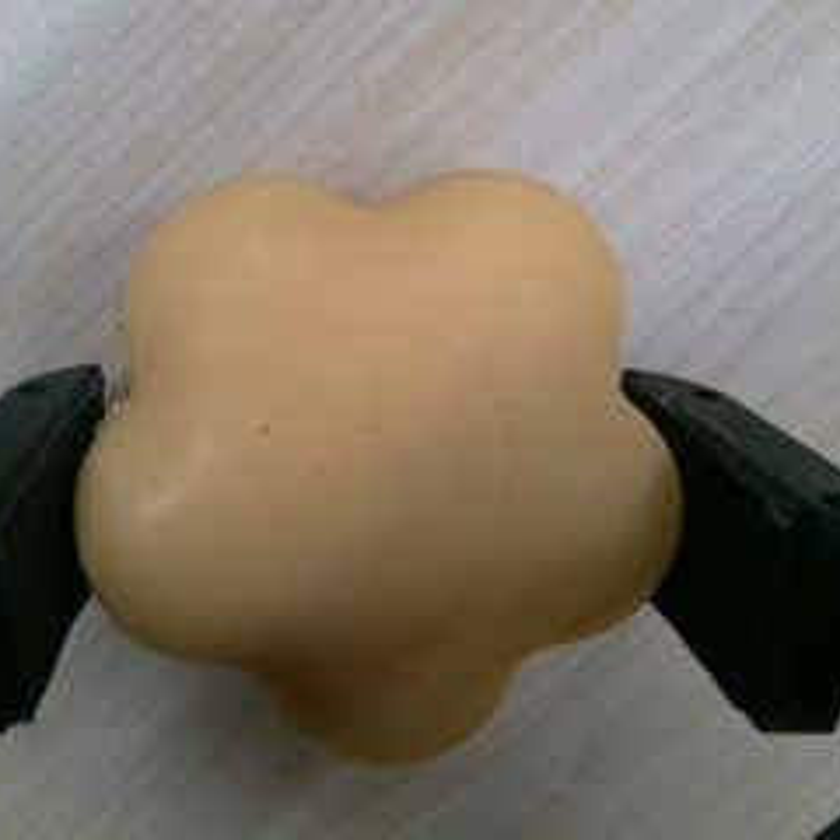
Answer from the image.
- Could you tell me whether the orange flower-shaped soap would fit into a gap 10 centimetres wide?
= Yes
- The orange flower-shaped soap is how far from the camera (cm)? Just the number.
= 6.7
